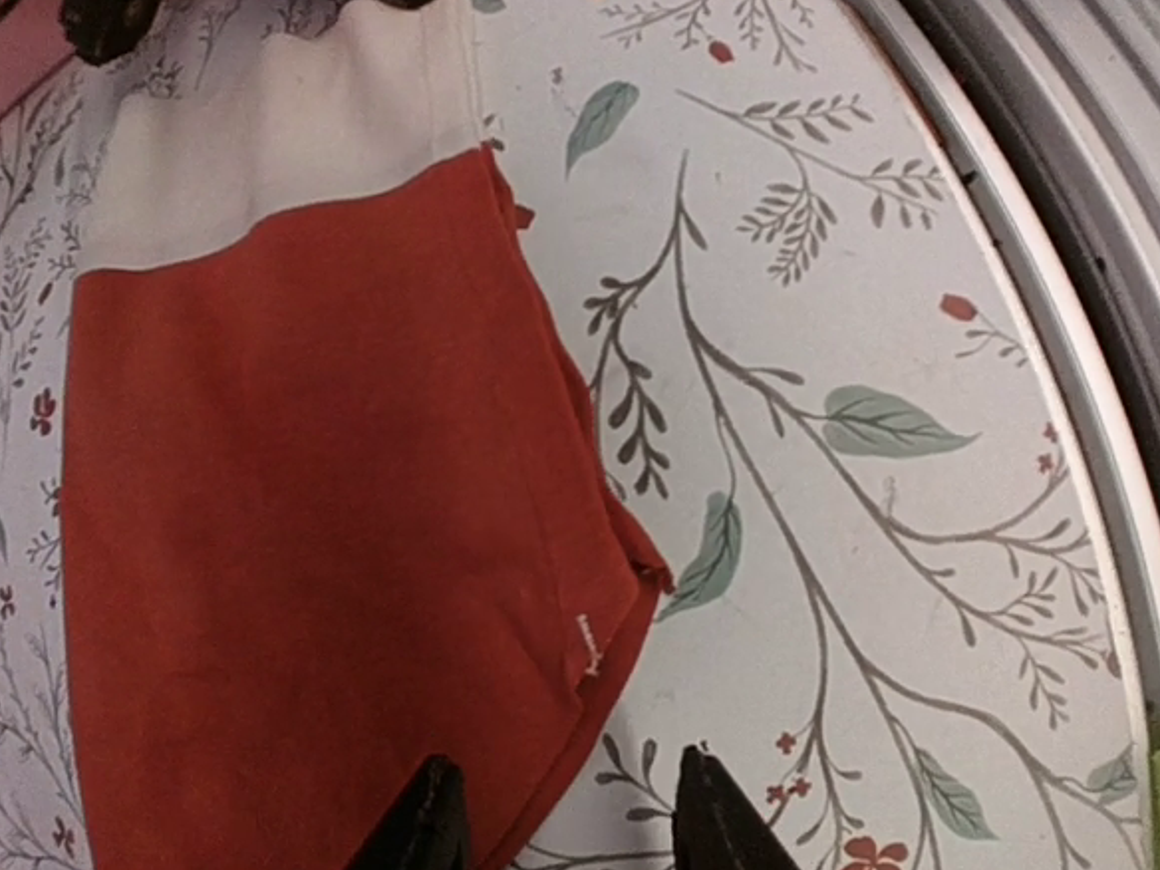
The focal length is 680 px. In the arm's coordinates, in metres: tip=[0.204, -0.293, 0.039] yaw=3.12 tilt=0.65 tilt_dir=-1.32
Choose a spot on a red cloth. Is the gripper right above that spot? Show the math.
Red cloth: pixel (350, 545)
Where the gripper would land: (607, 728)
Error right in the image ≈ -0.055 m
Error up in the image ≈ 0.037 m
Image right, in the arm's axes = (cos(yaw), sin(yaw)) = (cos(3.12), sin(3.12)) = (-1.000, 0.022)
Image up, in the arm's axes = (-sin(yaw), cos(yaw)) = (-0.022, -1.000)
Move = error right · image right + error up · image up = -0.055 · (-1.000, 0.022) + 0.037 · (-0.022, -1.000) = (0.054, -0.038) m
Target = tip + move = (0.204, -0.293) + (0.054, -0.038) = (0.258, -0.331) m
Distance to move = √(0.054² + (-0.038)²) = 0.066 m
Lined up (within 0.02 m)? 0.066 ≥ 0.02, so no
